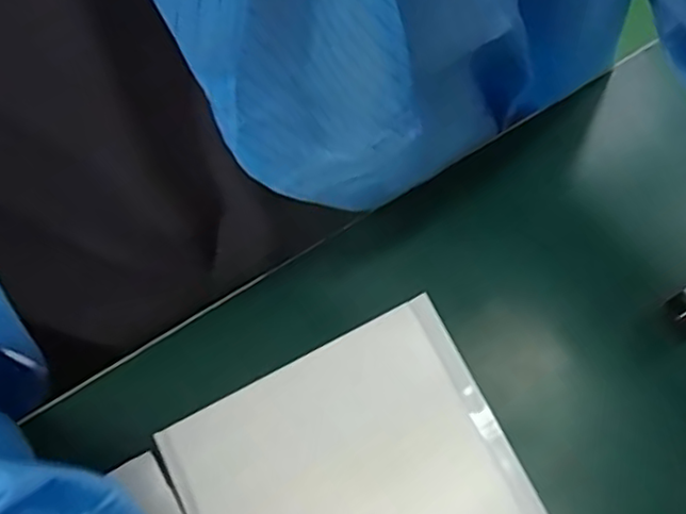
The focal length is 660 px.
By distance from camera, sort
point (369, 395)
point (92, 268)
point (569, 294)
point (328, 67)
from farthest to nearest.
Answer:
point (569, 294), point (369, 395), point (92, 268), point (328, 67)

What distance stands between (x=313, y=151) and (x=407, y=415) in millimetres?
144

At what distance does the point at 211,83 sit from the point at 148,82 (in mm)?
23

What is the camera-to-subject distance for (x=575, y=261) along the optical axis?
0.376 m

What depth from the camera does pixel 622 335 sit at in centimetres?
35.4

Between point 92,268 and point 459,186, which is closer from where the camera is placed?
point 92,268

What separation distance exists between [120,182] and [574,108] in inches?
9.88

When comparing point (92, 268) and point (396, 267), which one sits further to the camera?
point (396, 267)

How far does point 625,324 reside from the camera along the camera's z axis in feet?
1.161

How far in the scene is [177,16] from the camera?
7.30 inches

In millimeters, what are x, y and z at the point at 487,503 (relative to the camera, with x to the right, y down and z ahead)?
(69, 118, 300)

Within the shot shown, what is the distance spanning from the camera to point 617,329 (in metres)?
0.357

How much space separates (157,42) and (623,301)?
0.278 m

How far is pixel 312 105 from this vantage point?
9.25 inches

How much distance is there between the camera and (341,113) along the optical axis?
235 millimetres

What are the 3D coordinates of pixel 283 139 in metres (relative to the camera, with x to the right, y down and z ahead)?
(-0.020, -0.042, 0.251)

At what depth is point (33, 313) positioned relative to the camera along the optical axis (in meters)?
0.300

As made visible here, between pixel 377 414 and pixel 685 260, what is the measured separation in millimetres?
191

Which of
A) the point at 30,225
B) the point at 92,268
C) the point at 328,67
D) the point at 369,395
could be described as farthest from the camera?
the point at 369,395

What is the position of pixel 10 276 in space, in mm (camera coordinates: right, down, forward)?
(-122, 9, 274)

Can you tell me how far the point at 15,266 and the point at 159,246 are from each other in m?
0.055

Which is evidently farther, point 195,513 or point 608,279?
point 608,279

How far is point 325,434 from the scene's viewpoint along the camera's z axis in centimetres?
33.3
